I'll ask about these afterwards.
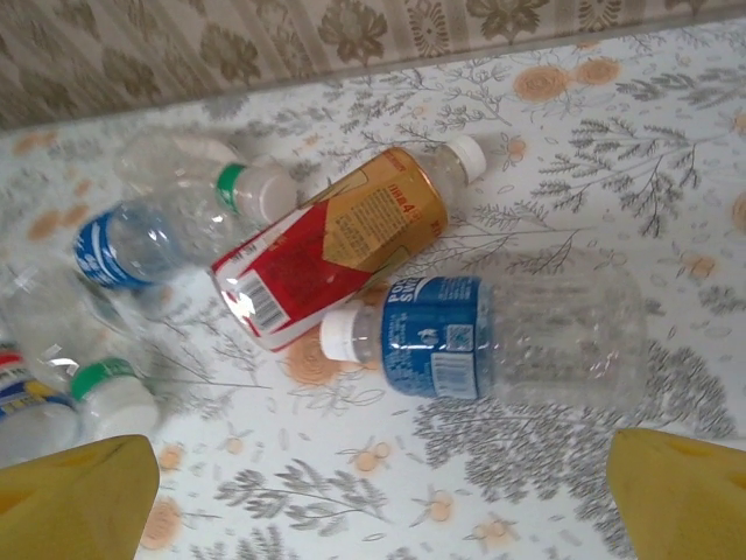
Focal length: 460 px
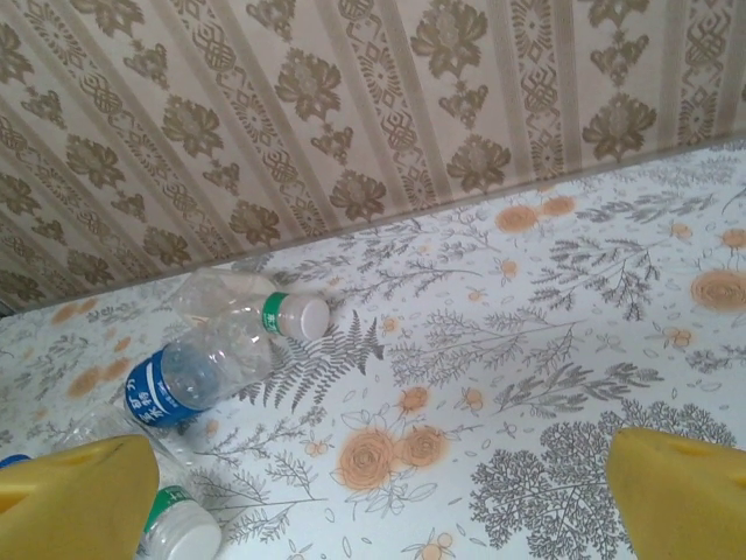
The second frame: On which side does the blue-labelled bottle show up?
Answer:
left
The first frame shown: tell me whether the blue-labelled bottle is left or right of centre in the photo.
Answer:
right
